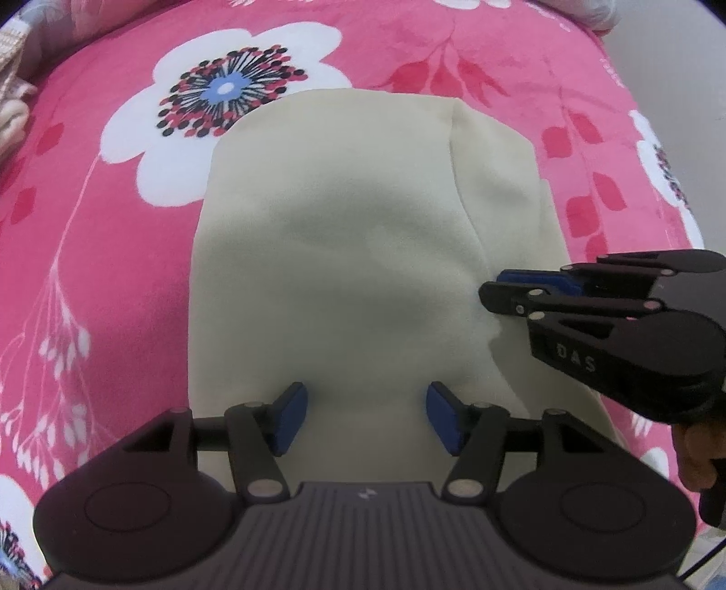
1. Tell me the distance from the viewpoint to the pink floral blanket at (90, 272). Measure in m. A rough figure will do.
0.20 meters
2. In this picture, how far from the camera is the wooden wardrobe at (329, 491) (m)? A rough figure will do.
Not in view
